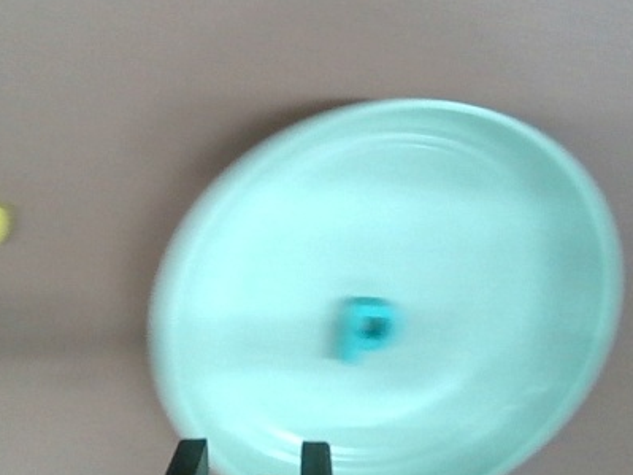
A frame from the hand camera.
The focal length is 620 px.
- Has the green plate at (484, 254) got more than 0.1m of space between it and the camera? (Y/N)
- Y
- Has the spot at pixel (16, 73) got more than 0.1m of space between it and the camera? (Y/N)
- Y
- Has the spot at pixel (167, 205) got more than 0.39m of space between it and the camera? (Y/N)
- N
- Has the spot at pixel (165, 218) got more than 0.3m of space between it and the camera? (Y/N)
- N
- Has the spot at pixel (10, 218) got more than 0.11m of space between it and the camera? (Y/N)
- Y
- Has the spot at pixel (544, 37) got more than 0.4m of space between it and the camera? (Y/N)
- N
